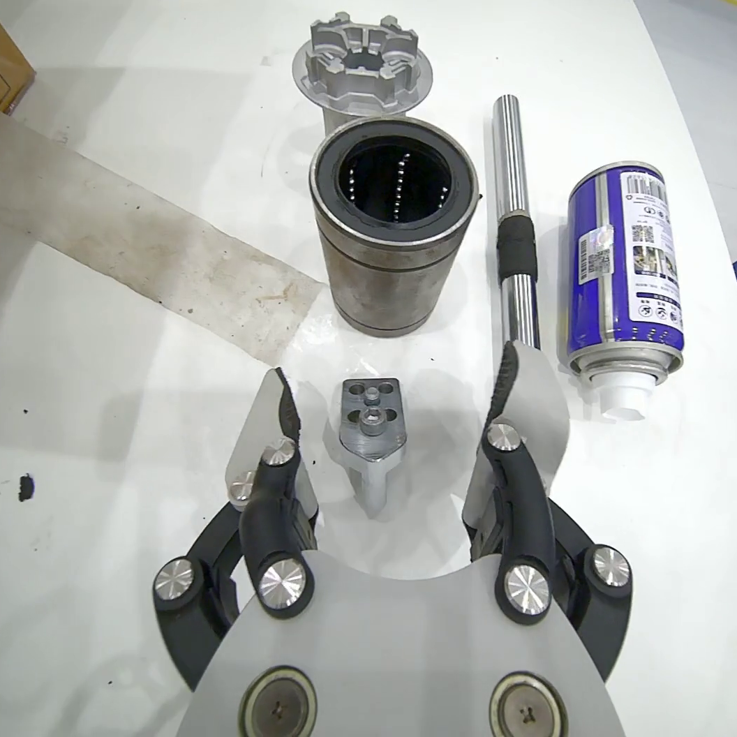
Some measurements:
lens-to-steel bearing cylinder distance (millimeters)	98
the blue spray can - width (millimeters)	43
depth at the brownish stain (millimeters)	159
